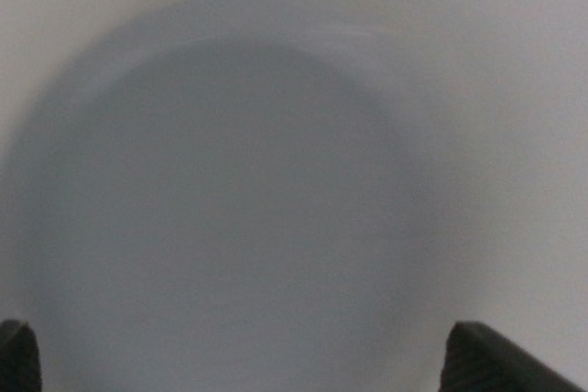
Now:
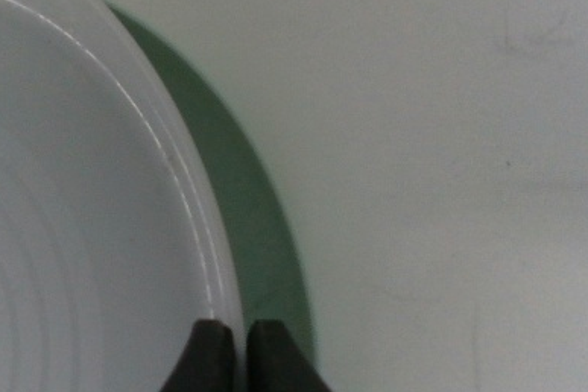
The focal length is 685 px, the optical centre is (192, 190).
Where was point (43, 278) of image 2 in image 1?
out of view
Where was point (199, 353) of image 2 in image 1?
on the gripper
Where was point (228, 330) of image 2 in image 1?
on the gripper
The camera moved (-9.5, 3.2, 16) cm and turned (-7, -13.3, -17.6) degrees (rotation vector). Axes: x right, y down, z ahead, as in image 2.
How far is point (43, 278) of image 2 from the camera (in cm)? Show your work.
Same point in image 1: out of view, so can't triangulate
Estimated depth ≈ 15.1 cm
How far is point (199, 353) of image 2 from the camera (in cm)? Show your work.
Same point in image 1: it moves with the camera, so can't triangulate
Estimated depth ≈ 10.1 cm
